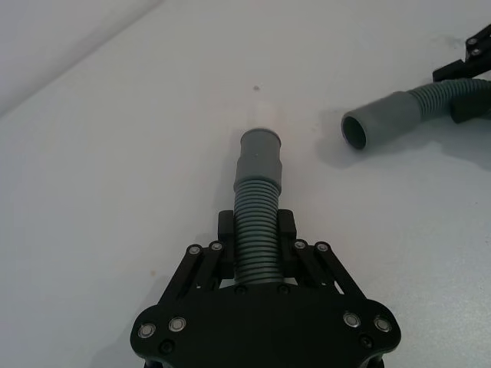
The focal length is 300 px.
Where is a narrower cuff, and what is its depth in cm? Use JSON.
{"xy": [261, 157], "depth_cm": 15.8}
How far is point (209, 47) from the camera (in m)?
0.229
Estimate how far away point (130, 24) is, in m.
0.240
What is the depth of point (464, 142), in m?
0.199
